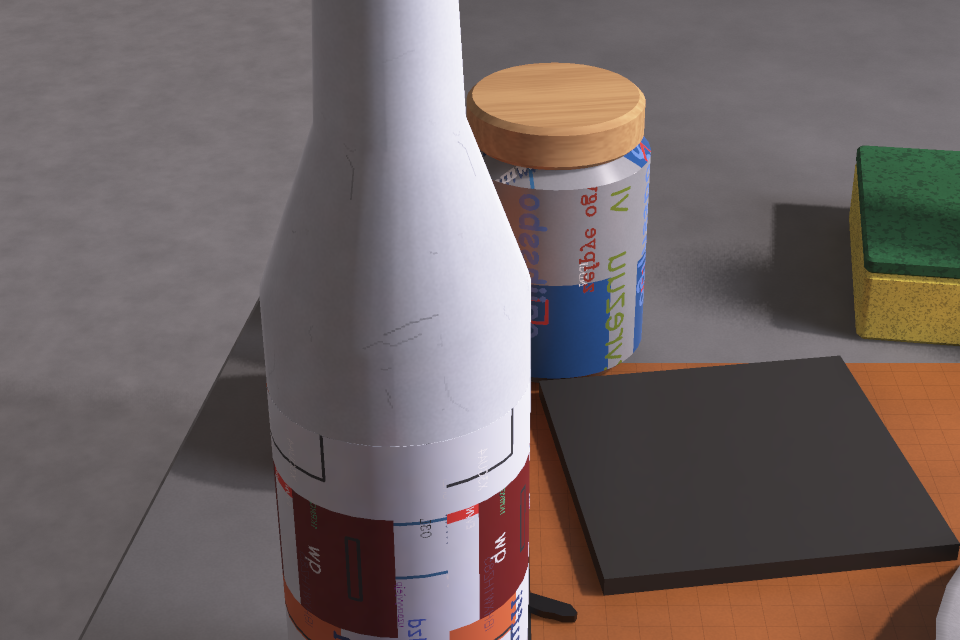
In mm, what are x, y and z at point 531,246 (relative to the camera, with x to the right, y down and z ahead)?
(17, -24, 549)

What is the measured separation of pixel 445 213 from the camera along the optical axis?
0.337m

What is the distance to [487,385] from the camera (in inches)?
13.87

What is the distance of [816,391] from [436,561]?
0.235 m

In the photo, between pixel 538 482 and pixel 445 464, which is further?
pixel 538 482

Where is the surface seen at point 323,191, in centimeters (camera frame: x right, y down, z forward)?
(-3.2, -2.6, 33.8)

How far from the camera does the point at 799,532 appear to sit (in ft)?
1.633

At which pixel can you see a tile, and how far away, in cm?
(737, 476), 52.3 cm

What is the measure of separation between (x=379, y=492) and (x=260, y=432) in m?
0.209

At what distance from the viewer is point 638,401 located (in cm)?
56.0

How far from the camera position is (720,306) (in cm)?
63.1

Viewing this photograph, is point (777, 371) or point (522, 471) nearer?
point (522, 471)

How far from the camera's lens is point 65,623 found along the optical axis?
1761mm

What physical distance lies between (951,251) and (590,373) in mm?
140

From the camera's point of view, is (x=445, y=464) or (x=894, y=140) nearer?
(x=445, y=464)

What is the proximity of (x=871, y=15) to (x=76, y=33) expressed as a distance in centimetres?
262.0

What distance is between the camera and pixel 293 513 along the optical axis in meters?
0.375

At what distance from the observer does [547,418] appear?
0.560 m
